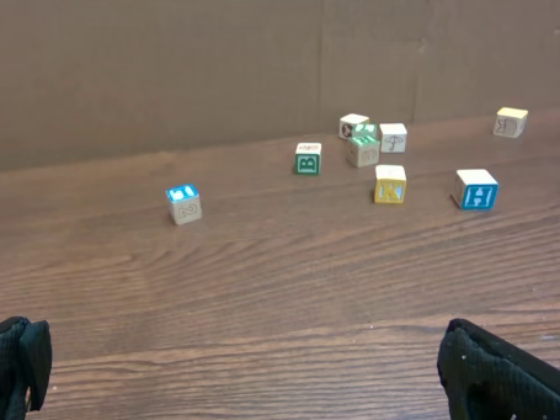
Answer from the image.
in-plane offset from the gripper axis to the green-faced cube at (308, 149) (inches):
4 to the right, then 4 down
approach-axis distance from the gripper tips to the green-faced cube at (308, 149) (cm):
41
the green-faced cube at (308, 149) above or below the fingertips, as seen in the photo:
above
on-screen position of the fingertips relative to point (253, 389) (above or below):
above
